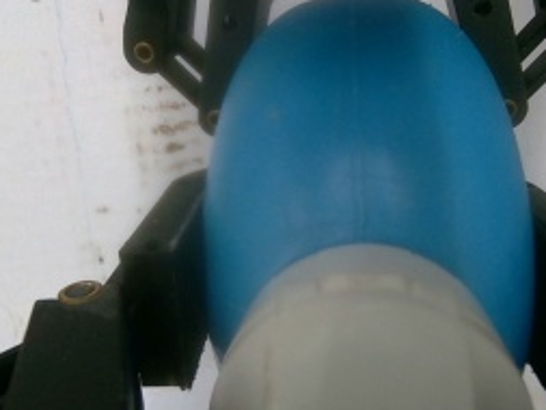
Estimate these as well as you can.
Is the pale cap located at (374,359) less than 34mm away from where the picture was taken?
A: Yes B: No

B

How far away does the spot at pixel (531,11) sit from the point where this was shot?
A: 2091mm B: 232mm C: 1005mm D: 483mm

B

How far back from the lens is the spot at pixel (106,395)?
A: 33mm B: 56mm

B

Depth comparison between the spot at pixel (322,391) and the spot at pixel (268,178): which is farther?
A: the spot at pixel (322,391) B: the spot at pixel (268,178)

B

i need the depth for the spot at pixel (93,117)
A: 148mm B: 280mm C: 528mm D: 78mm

B

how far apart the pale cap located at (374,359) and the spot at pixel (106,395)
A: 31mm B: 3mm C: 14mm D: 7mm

A

